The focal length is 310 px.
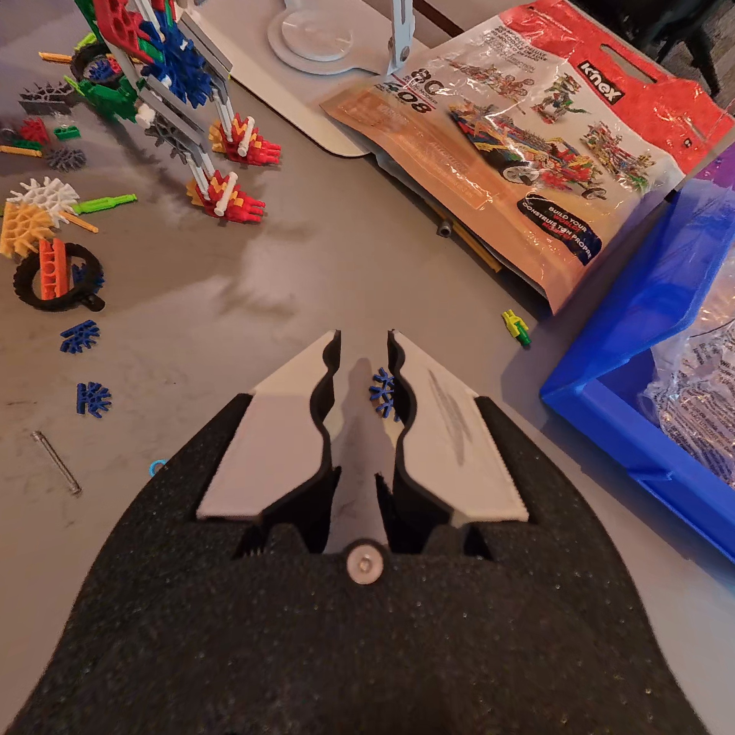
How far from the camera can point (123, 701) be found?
38mm

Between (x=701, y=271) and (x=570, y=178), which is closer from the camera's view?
(x=701, y=271)

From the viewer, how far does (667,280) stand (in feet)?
0.511

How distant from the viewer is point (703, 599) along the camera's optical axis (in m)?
0.185

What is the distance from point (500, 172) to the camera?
249 millimetres

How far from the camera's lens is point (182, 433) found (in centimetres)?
17.6

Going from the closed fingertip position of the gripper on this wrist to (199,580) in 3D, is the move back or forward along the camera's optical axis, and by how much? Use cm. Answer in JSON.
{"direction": "back", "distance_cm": 10.3}

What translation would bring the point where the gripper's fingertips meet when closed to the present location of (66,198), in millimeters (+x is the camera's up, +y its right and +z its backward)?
(98, -201, -53)

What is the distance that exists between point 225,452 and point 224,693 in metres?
0.045

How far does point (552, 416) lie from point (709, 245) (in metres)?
0.115

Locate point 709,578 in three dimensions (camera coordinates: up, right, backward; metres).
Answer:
(-0.129, 0.209, -0.189)

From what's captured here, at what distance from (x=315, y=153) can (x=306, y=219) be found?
0.064 meters

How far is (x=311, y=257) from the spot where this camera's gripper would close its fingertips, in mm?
101

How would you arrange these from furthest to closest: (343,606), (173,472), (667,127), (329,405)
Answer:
(667,127), (329,405), (173,472), (343,606)

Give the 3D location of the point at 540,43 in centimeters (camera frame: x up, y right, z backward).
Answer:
(33.5, 17.9, -31.9)

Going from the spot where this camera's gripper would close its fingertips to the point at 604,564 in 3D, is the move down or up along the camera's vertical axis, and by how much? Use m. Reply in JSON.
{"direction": "down", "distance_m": 0.050}

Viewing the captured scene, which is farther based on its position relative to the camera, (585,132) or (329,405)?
(585,132)

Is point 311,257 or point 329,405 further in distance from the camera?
point 311,257

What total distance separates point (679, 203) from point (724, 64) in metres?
2.746

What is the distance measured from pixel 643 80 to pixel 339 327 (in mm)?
439

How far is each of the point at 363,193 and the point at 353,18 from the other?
0.667ft

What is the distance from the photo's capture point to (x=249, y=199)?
217 mm

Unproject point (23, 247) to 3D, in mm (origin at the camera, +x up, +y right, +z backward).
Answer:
(72, -206, -184)

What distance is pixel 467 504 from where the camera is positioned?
65mm

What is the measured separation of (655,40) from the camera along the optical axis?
856mm

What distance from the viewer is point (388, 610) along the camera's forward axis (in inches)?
1.81

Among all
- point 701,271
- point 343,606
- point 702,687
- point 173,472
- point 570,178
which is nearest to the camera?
point 343,606
